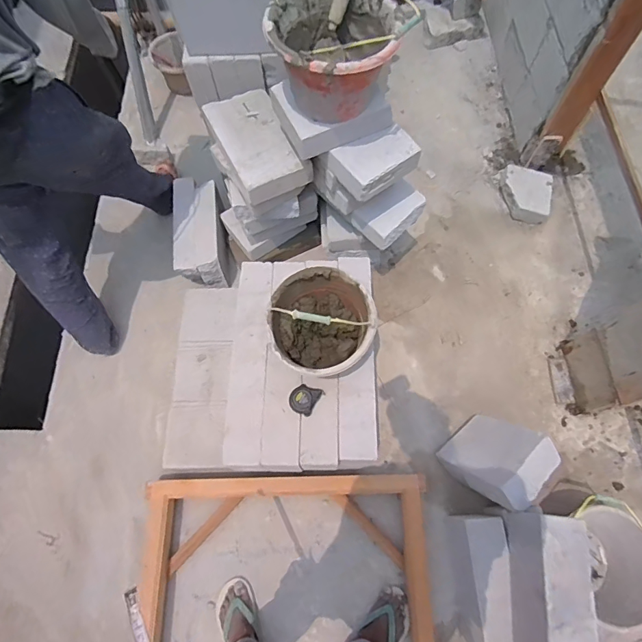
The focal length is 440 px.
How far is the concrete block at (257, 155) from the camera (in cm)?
124.8
